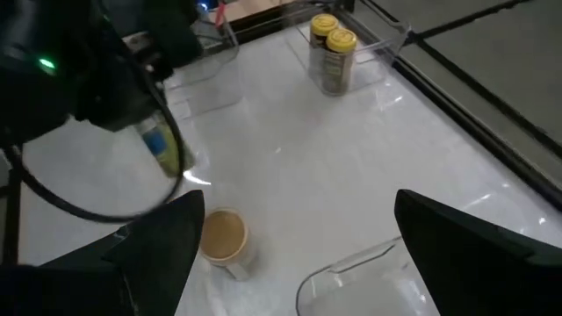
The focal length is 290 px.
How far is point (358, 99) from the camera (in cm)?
54.6
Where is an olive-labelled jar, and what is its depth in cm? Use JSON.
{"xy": [342, 38], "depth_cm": 46.9}
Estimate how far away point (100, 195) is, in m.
0.468
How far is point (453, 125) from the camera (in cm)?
49.7
